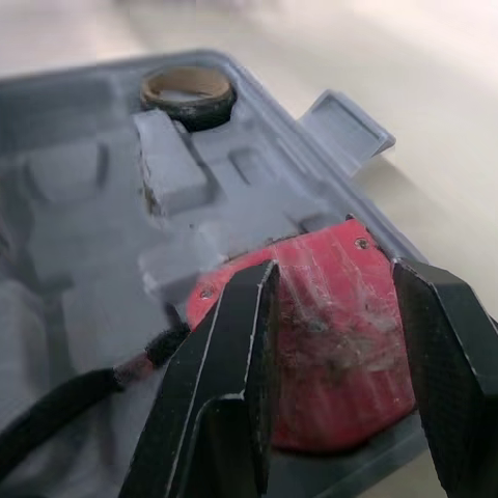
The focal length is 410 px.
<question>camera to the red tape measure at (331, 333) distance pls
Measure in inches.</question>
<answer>Roughly 3.8 in.</answer>
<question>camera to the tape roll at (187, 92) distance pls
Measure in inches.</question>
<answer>Roughly 6.9 in.</answer>
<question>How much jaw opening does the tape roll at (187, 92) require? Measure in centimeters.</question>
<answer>Roughly 3.8 cm.</answer>
